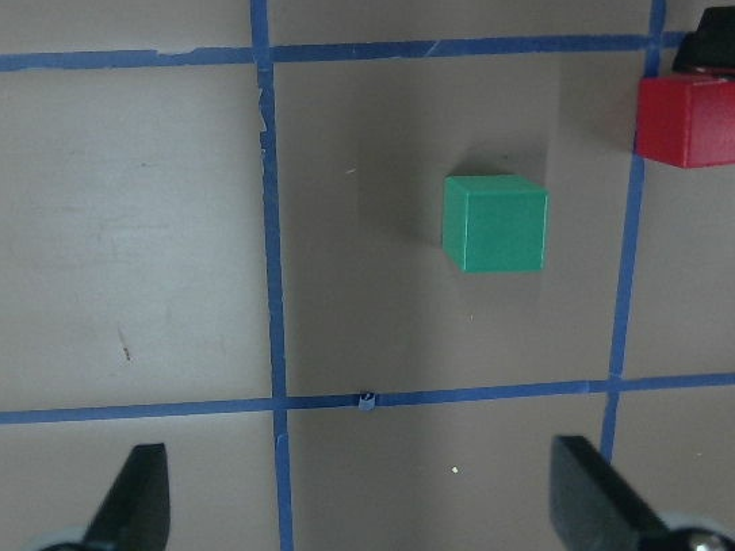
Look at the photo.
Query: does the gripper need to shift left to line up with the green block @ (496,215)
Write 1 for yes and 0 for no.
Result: 0
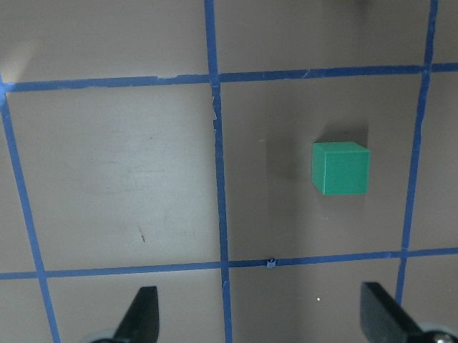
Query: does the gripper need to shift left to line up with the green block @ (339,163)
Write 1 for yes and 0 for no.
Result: 0
